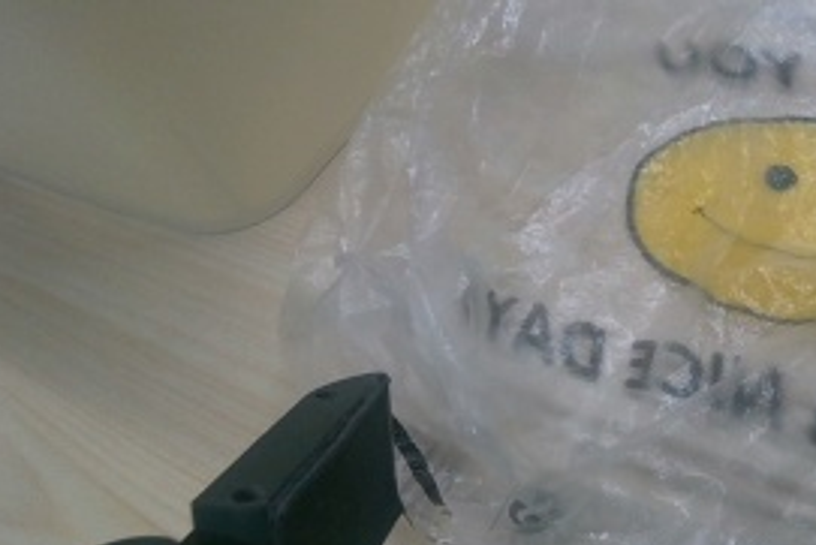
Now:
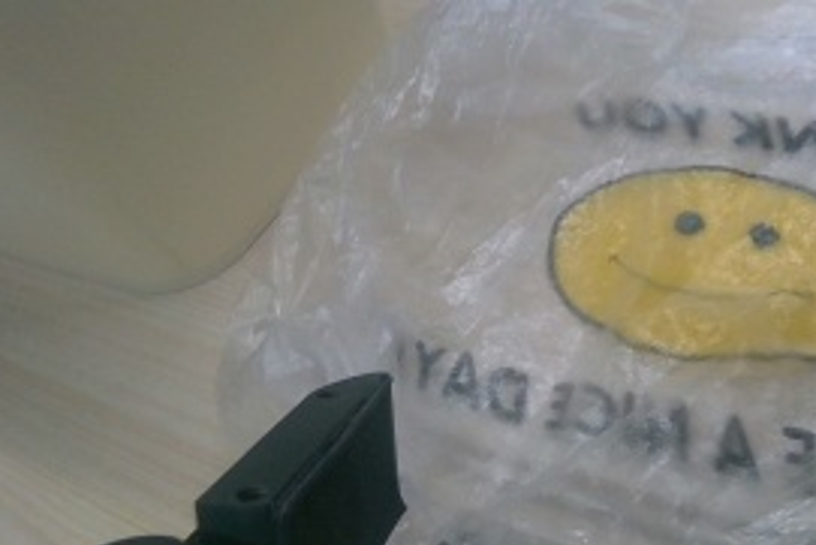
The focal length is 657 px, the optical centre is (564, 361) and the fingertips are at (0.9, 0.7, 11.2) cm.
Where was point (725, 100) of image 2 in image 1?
out of view
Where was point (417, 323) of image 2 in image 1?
[491, 269]
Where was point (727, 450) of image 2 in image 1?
out of view
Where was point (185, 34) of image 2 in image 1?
out of view
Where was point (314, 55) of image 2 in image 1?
out of view
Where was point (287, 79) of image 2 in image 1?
out of view
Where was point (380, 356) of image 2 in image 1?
[456, 301]
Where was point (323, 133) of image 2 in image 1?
[395, 62]
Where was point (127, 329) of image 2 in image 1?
[181, 270]
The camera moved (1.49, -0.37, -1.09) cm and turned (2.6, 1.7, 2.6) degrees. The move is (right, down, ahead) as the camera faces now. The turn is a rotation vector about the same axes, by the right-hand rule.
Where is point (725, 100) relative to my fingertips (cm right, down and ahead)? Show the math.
In image 1: out of view, so can't triangulate
Estimated depth ≈ 21.3 cm
Right of the camera = (x - centre x) * depth / focal length = (725 - 564) * 21.3 / 657 = 5.2 cm
Down from the camera = (y - centre y) * depth / focal length = (100 - 361) * 21.3 / 657 = -8.5 cm
From the fingertips = (right, down, depth) - fingertips = (5.2, -8.5, 21.3) - (0.9, 0.7, 11.2) = (4.3, -9.2, 10.1) cm
Between the fingers? no
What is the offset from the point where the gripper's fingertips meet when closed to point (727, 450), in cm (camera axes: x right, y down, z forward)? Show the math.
In image 1: out of view, so can't triangulate
Estimated depth ≈ 14.8 cm
Right of the camera = (x - centre x) * depth / focal length = (727 - 564) * 14.8 / 657 = 3.7 cm
Down from the camera = (y - centre y) * depth / focal length = (450 - 361) * 14.8 / 657 = 2.0 cm
From the fingertips = (right, down, depth) - fingertips = (3.7, 2.0, 14.8) - (0.9, 0.7, 11.2) = (2.8, 1.3, 3.6) cm
Between the fingers? no
